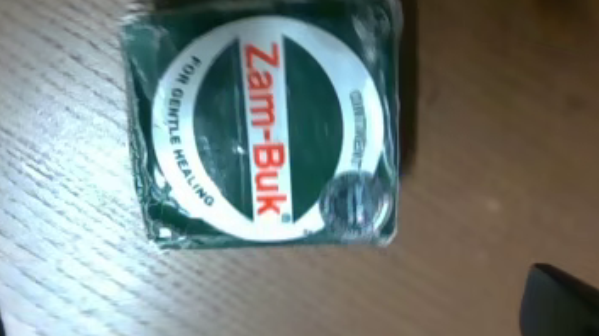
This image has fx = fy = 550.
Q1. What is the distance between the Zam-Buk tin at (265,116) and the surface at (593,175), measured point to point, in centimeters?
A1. ~10 cm

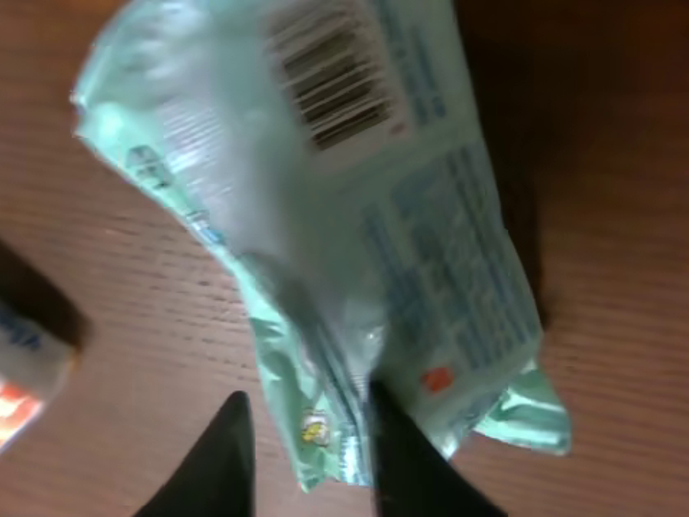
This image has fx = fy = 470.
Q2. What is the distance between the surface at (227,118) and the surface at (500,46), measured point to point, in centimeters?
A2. ~6 cm

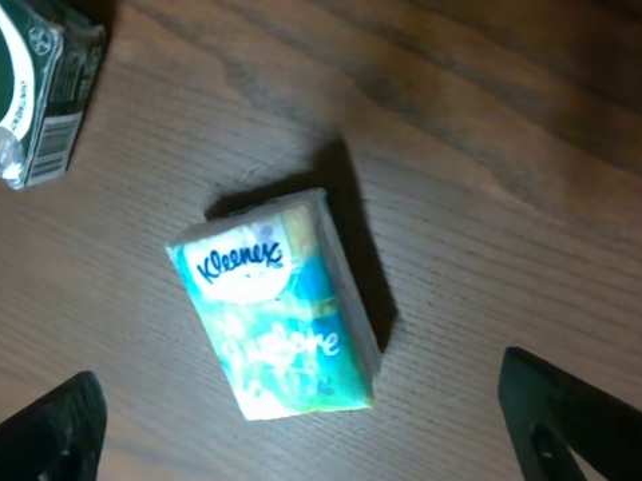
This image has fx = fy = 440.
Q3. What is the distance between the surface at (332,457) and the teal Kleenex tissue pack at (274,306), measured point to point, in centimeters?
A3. ~10 cm

